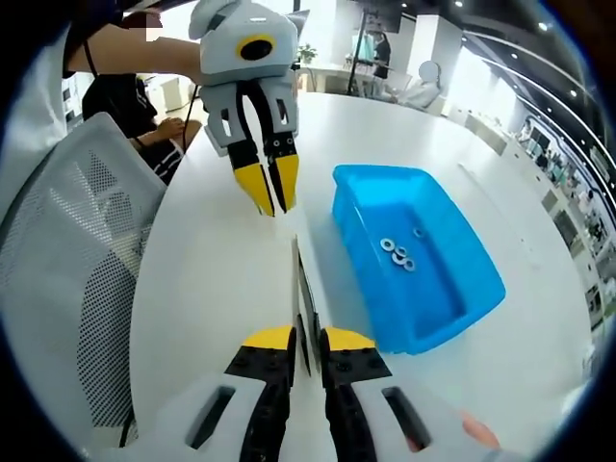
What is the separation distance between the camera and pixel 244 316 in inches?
5.58

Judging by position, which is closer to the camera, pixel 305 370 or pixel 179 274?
pixel 305 370

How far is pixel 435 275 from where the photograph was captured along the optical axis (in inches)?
6.91

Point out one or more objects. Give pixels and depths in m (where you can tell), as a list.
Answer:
- tweezers [307,295]: 0.158 m
- blue container [462,241]: 0.161 m
- white table [213,280]: 0.156 m
- mesh chair [67,290]

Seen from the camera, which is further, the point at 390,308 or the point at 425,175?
the point at 425,175

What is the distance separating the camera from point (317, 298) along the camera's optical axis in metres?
0.157

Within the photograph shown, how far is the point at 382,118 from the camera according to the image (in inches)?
18.55

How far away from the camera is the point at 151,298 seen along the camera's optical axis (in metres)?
0.135

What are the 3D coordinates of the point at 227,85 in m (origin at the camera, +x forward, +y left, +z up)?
(0.126, 0.069, 0.126)

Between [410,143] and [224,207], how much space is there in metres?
0.397

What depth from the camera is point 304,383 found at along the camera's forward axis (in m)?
0.114

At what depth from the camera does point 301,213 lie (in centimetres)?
21.4

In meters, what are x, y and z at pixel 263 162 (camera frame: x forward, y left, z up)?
(0.275, 0.068, 0.106)

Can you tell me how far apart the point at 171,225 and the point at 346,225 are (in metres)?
0.186

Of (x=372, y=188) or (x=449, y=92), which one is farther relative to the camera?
(x=449, y=92)

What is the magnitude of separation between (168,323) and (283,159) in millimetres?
168

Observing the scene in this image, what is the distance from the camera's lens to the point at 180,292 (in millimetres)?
145

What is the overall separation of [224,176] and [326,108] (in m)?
0.381
